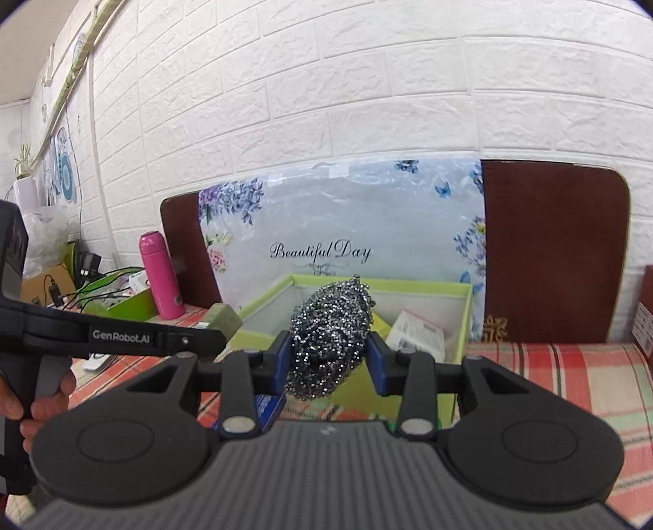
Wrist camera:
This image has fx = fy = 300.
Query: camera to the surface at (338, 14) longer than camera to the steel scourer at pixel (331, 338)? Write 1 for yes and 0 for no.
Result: 1
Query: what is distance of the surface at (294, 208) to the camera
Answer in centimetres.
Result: About 44.8 cm.
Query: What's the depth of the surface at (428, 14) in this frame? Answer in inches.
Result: The surface at (428, 14) sits about 11.1 in away.
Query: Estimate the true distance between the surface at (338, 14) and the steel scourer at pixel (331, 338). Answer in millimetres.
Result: About 441 mm apart.
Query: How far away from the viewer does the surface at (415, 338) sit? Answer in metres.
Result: The camera is 0.313 m from the surface at (415, 338).
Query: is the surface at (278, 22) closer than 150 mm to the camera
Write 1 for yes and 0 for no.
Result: 0
